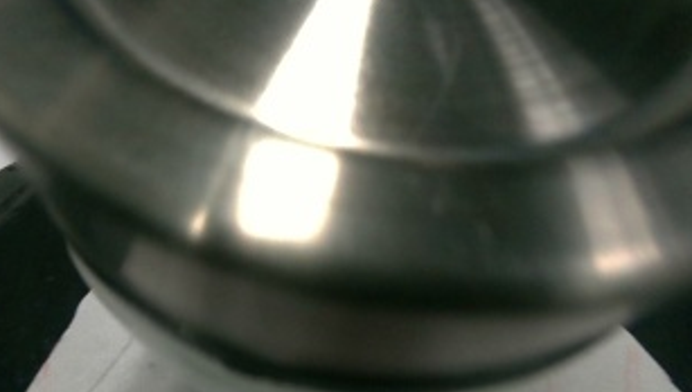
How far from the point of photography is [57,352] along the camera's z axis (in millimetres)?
115

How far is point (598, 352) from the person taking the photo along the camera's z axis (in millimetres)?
132

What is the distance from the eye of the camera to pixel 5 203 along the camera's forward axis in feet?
0.215

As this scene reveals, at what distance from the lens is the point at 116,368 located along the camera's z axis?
11.4 cm

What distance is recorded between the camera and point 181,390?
0.345 feet

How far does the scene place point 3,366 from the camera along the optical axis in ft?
0.208
